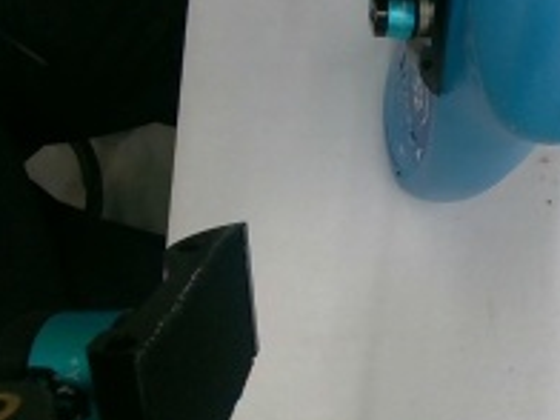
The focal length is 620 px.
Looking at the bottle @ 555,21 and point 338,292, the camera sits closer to the bottle @ 555,21.
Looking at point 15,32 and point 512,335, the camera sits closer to point 512,335.
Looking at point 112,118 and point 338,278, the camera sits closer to point 338,278.
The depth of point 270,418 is 29.1 cm.
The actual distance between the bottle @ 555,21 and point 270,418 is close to 21.8 cm.
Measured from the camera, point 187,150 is 30.6 cm away.
